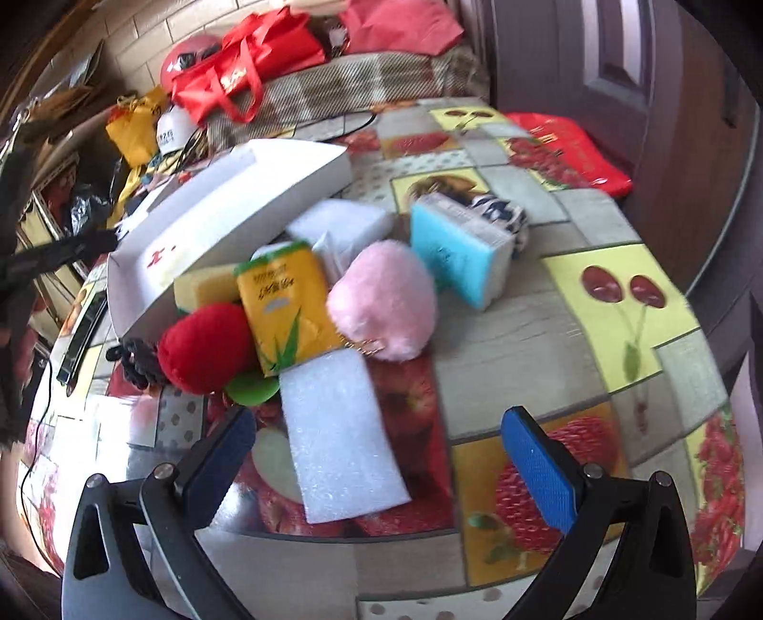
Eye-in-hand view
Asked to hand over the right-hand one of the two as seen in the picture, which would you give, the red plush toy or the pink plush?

the pink plush

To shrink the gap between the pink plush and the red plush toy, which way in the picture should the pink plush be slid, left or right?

left

